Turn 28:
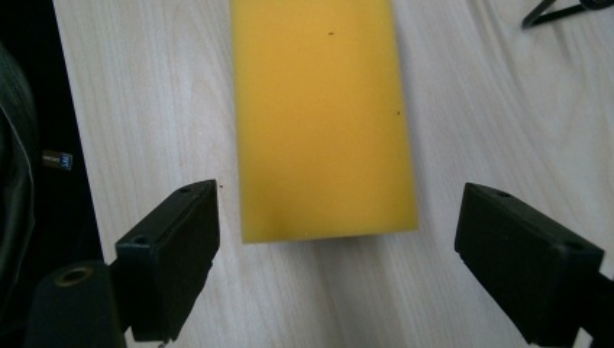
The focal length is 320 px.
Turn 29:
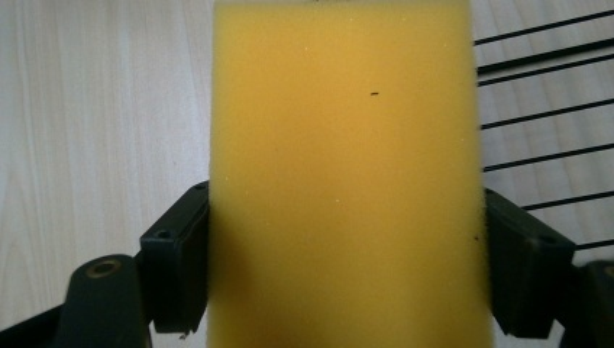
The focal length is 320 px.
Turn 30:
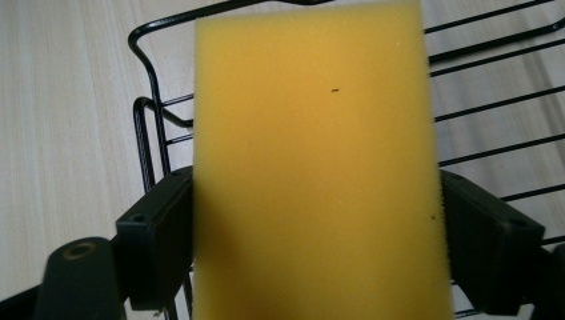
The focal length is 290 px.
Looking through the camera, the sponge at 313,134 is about 2.9 inches away.
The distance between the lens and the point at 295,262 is 2.9 inches.
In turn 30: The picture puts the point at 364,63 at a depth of 2.9 inches.
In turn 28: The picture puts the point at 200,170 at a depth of 6.3 inches.
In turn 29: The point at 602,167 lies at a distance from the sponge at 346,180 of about 6.0 inches.
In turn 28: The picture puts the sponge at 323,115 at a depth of 4.9 inches.
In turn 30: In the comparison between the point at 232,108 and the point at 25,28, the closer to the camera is the point at 232,108.
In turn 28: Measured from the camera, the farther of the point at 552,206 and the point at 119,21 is the point at 119,21.
